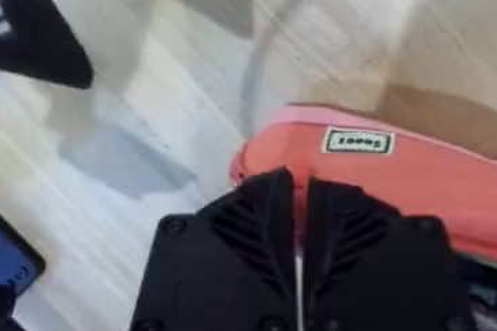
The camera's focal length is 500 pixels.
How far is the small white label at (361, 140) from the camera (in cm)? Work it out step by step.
Real size ≈ 3.7 cm
Edge pixels: (323, 140), (393, 141)
Size in the image = √((393 - 323)² + (141 - 140)²) = 70 px
Depth = focal length · real size / size in the image = 500 · 3.7 / 70 = 26.4 cm
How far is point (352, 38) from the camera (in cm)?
28.6
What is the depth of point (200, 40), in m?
0.305
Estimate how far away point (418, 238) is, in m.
0.163
